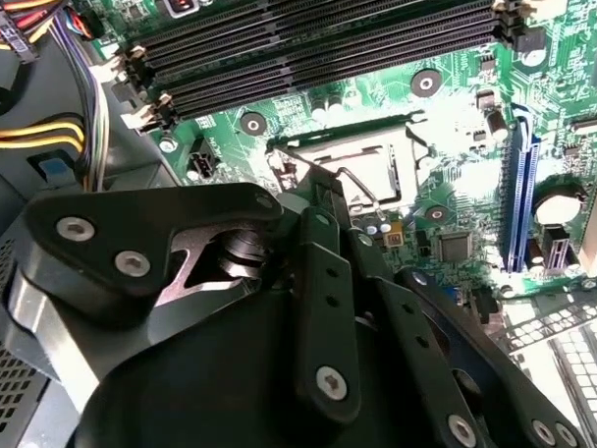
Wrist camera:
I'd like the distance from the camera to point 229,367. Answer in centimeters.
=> Roughly 6.6 centimeters from the viewpoint.
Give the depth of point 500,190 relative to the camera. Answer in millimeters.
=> Estimated at 193 millimeters.
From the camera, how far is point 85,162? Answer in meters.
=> About 0.173 meters.
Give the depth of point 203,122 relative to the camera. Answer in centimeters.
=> Point 203,122 sits about 17.6 centimeters away.
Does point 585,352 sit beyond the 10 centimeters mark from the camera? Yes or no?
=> Yes
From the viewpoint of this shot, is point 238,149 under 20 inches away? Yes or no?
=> Yes
